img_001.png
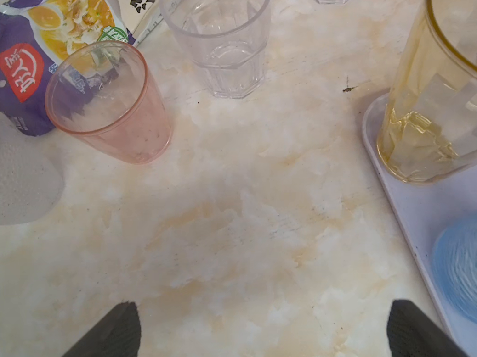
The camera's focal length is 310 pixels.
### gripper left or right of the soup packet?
Right

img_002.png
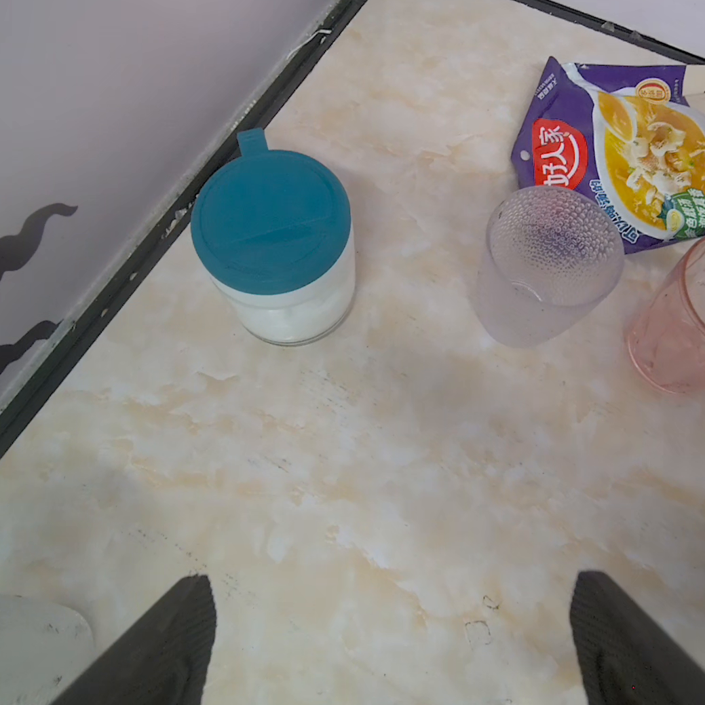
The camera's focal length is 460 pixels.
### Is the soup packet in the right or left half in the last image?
Right

